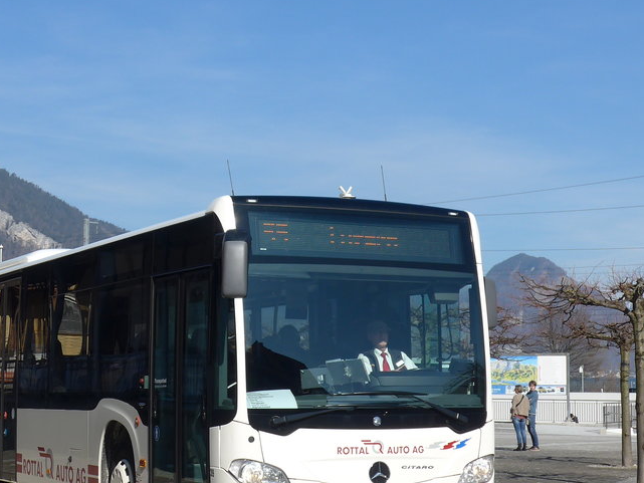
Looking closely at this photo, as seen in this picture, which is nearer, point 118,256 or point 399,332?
point 399,332

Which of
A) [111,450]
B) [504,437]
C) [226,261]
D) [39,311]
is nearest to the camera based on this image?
[226,261]

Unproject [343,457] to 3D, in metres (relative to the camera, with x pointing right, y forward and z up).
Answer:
(0.17, 10.89, -1.75)

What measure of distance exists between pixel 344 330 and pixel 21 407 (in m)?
6.63

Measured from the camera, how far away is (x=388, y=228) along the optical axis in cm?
1178

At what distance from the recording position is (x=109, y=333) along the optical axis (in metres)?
13.5

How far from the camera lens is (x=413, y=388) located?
11252 mm

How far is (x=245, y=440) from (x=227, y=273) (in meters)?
1.35

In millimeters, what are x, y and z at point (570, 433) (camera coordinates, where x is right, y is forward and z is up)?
(8387, 45677, -6491)

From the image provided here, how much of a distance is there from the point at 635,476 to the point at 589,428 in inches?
1028

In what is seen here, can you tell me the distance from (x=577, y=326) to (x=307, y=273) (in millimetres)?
15031

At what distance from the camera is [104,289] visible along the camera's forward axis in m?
13.8

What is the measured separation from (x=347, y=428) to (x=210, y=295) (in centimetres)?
160

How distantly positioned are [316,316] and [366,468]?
130 cm

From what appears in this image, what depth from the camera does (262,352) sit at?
1087 cm

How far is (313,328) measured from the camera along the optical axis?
11038mm

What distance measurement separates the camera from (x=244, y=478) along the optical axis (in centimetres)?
1064

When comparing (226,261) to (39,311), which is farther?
(39,311)

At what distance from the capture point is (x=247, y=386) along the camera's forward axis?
424 inches

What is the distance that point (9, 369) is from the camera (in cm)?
1703

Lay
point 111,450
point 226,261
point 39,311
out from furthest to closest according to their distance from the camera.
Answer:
point 39,311 > point 111,450 > point 226,261

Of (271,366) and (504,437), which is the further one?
(504,437)

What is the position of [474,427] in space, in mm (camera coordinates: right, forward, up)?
(1299, 11486, -1583)
